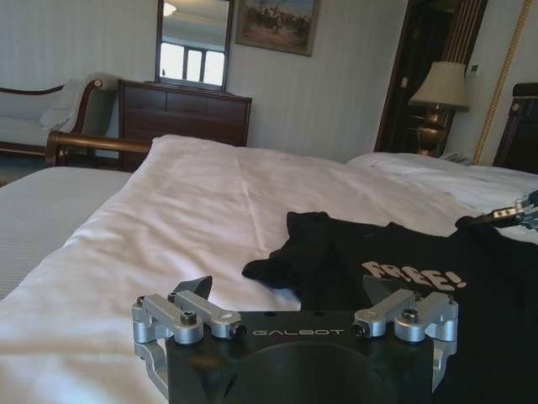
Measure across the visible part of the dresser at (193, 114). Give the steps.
Actual size: about 112.8 cm
Edge pixels: (119, 109), (248, 118)
Size in the image = sqrt((248 - 119)^2 + (118 - 109)^2) = 129 px
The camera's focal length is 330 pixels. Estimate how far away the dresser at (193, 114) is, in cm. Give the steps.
Depth = focal length * actual size / size in the image = 330 * 112.8 / 129 = 288.6 cm
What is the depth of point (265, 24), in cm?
328.4
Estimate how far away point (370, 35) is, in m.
3.514
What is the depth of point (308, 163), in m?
1.388
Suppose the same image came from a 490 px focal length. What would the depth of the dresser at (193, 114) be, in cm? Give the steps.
Depth = focal length * actual size / size in the image = 490 * 112.8 / 129 = 428.5 cm
